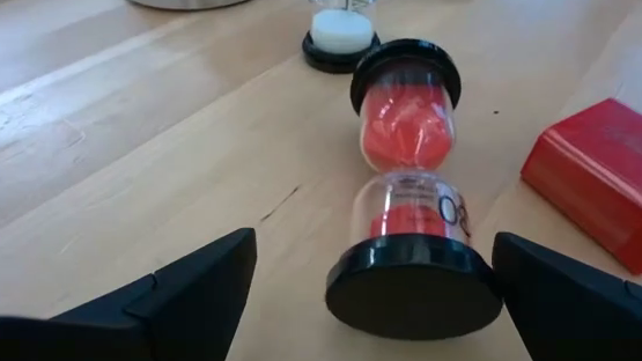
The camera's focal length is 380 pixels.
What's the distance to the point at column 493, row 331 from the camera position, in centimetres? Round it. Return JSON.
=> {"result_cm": 12}
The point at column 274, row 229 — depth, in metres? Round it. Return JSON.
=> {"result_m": 0.14}
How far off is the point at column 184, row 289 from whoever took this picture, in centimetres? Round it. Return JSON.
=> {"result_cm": 7}
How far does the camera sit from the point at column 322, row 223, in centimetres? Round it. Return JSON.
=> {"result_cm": 15}
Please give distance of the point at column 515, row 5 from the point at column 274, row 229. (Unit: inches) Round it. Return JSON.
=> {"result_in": 10}
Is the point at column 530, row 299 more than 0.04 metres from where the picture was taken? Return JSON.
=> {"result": true}
